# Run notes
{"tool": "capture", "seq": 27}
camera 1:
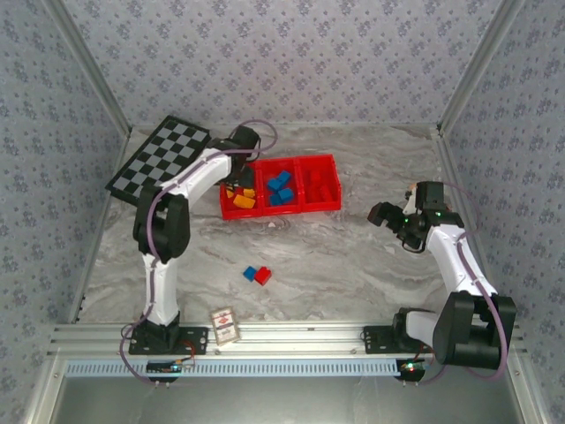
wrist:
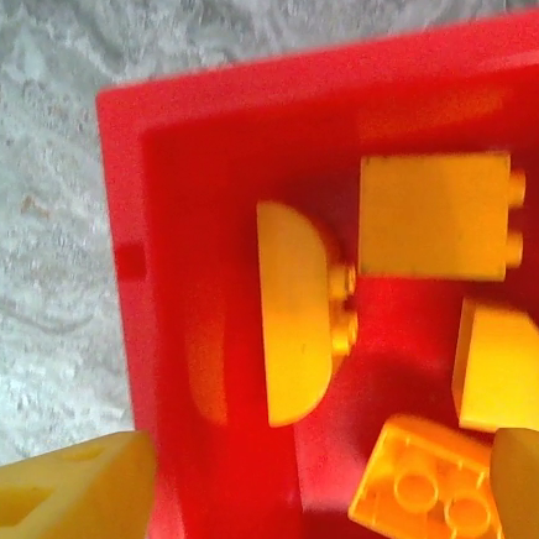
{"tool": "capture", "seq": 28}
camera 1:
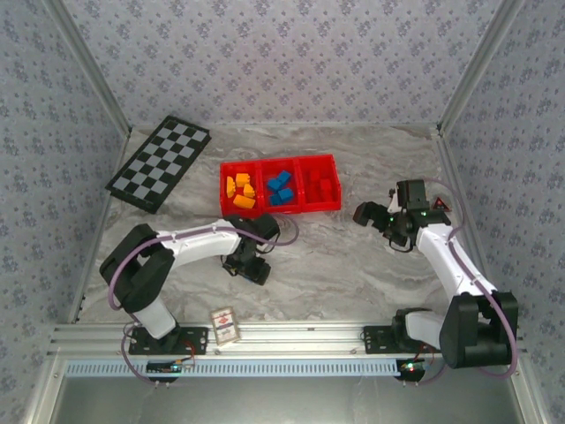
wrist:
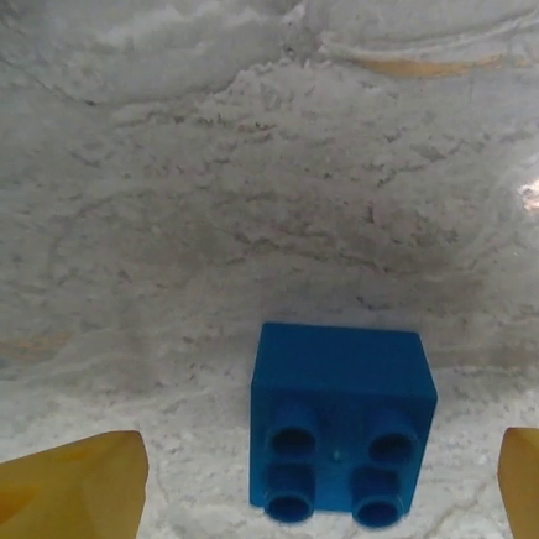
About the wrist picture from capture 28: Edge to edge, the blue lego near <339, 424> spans 31 mm.
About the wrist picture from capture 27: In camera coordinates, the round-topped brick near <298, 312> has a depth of 137 mm.
